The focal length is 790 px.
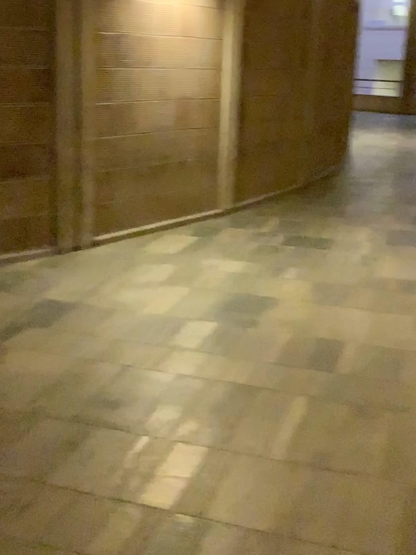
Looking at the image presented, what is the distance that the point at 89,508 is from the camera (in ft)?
8.48

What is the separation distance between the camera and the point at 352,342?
4.18m

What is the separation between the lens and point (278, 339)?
419 centimetres

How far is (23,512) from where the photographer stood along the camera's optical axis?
8.35 ft

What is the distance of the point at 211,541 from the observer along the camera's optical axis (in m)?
2.44

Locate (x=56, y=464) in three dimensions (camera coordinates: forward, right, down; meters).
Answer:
(2.85, -0.54, 0.67)

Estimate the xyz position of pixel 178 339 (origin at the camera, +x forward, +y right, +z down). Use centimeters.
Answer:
(415, -15, 32)

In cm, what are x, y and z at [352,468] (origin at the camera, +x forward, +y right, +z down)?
(291, 52, 68)

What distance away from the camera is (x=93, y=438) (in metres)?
3.05

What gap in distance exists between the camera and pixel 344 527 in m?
2.55

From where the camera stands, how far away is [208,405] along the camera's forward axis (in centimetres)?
337

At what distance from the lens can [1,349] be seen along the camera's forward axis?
390cm
